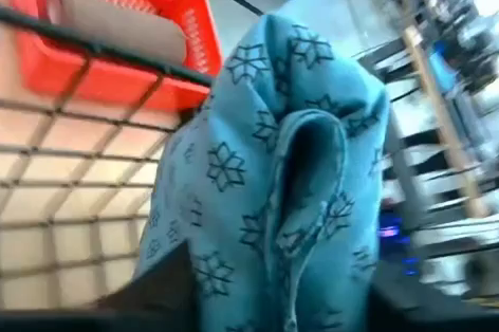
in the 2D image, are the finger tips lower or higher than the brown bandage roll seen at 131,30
The finger tips are lower in the 2D image.
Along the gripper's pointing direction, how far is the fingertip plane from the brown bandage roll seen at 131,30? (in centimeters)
Around 17.7 centimeters to go.
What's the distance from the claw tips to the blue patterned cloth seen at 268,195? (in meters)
0.040 meters away.
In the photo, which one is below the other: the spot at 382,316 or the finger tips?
In the photo, the spot at 382,316 is below the finger tips.
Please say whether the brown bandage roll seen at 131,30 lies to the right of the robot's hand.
nope
